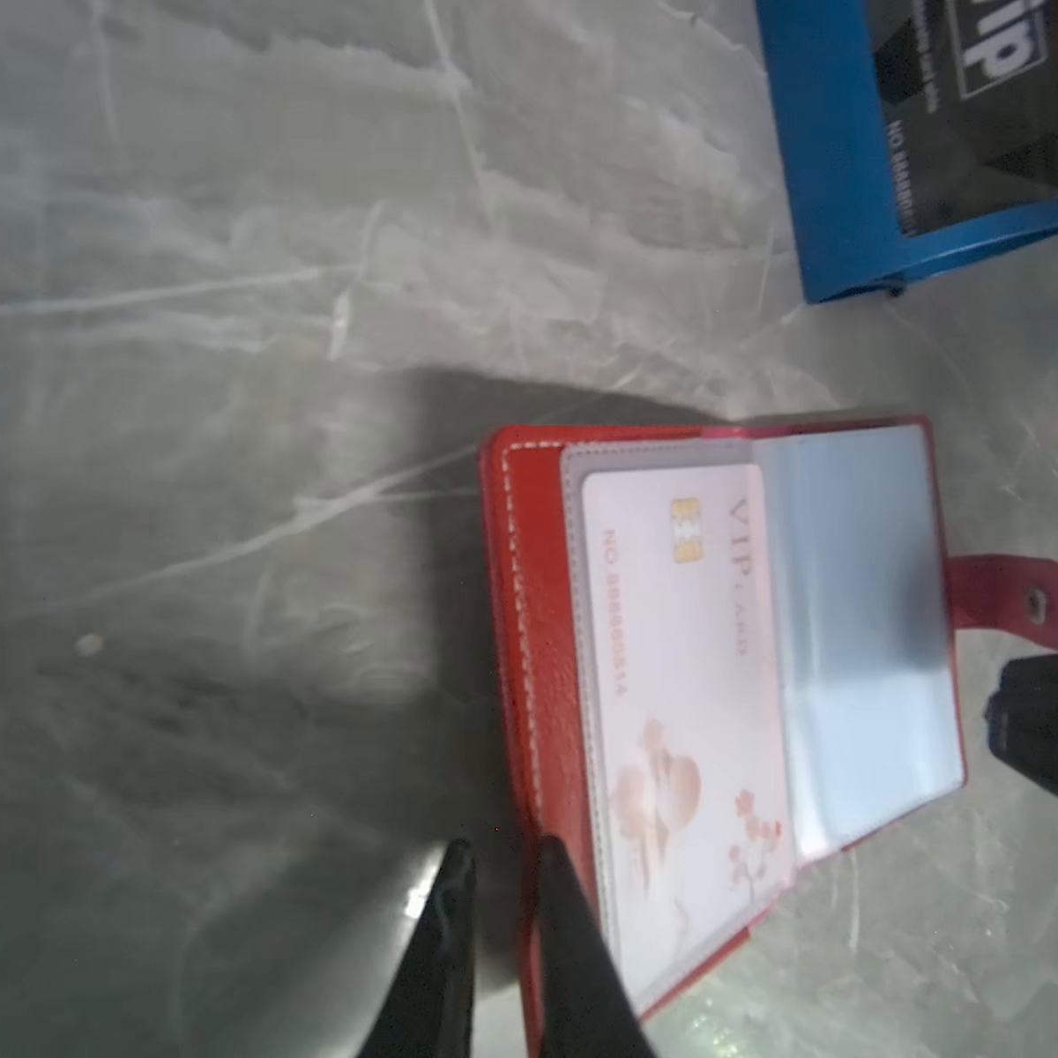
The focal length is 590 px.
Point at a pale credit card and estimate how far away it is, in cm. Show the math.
Location: (681, 718)
Endpoints: (668, 469), (702, 959)
Size in pixels = sqrt((702 - 668)**2 + (959 - 469)**2) = 491 px
Real size ~ 9.3 cm
Depth = focal length * real size / size in pixels = 590 * 9.3 / 491 = 11.2 cm
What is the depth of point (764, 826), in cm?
12.9
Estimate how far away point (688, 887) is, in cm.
11.6
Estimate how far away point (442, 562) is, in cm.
10.9
